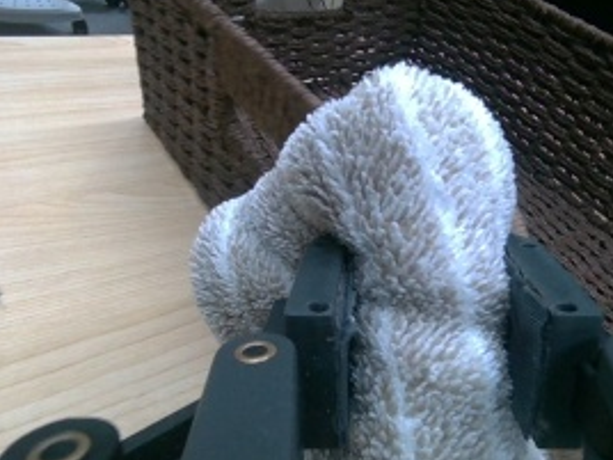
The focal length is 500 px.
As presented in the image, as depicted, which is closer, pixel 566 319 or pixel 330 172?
pixel 566 319

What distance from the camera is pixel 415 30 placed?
1.440 feet

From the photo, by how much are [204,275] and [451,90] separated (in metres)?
0.07

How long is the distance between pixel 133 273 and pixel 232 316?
6.15 inches

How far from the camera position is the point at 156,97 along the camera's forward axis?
33.6 cm

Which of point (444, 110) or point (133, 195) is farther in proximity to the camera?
point (133, 195)

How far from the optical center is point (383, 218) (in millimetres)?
89

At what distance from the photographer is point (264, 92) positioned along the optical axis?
205 mm

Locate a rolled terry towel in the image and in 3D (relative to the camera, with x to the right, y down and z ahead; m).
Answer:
(401,211), at (0.017, -0.003, 0.088)

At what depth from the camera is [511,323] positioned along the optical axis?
83mm

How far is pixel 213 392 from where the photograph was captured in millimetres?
63

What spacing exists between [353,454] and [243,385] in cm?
3.1

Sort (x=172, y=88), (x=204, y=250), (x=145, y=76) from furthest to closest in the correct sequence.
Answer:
(x=145, y=76) > (x=172, y=88) > (x=204, y=250)

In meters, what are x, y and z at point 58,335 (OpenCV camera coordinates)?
(-0.108, 0.047, 0.231)

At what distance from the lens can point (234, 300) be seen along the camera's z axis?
4.77 inches

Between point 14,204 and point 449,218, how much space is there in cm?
27.6

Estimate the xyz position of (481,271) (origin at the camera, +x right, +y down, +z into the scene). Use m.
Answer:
(0.031, 0.007, 0.085)

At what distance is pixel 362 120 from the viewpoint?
0.09 metres
